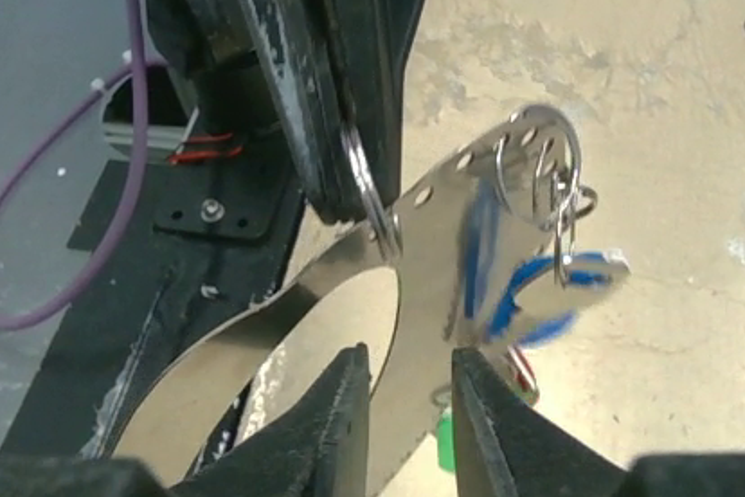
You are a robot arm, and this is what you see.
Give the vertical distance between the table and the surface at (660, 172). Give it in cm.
0.0

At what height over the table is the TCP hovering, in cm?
23.6

